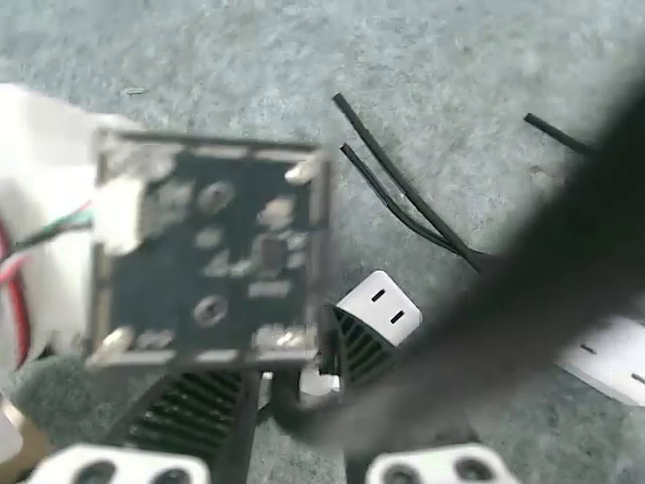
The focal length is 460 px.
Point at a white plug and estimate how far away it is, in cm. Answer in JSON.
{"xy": [377, 301], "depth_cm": 20.7}
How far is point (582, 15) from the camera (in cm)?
24.4
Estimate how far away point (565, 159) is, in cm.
22.7
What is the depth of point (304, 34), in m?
0.249
